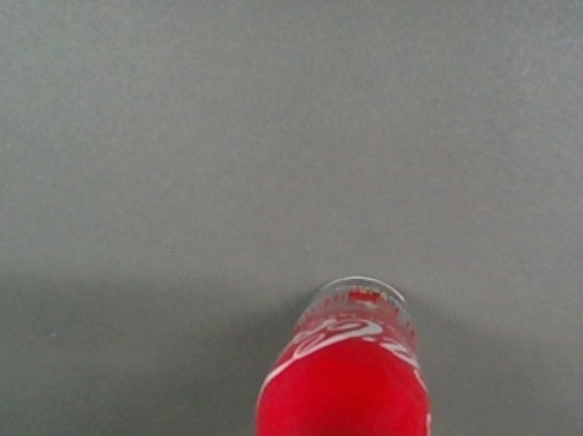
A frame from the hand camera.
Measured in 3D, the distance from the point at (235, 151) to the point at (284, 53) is 0.047 m.
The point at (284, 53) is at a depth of 0.291 m.
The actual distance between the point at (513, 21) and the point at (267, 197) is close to 0.130 m.
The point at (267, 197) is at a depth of 0.297 m.
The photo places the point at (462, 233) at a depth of 0.289 m.
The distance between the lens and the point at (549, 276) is 0.286 m.
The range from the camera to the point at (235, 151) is 0.297 m.
